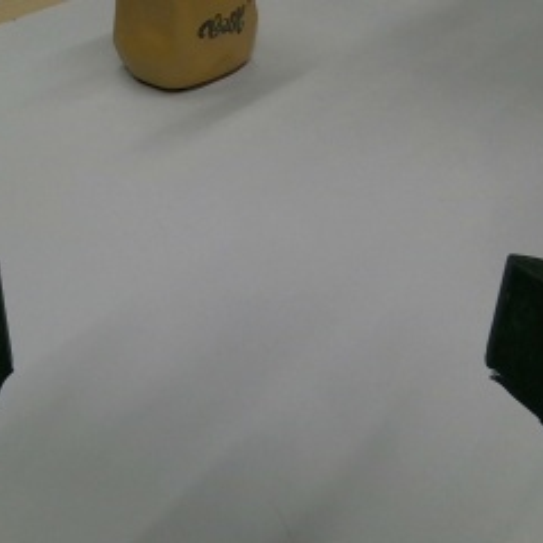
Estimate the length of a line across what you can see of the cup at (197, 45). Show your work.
Physical size: about 7.8 cm
Edges: (116, 45), (252, 45)
Size in pixels = 252 - 116 = 136 px
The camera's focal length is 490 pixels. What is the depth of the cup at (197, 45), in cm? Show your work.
Distance from the camera = focal length * physical size / size in pixels = 490 * 7.8 / 136 = 28.1 cm
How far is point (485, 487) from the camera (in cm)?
13.7
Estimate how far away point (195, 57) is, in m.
0.27
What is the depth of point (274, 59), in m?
0.31
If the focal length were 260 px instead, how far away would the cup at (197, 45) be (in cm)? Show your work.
Distance from the camera = focal length * physical size / size in pixels = 260 * 7.8 / 136 = 14.9 cm
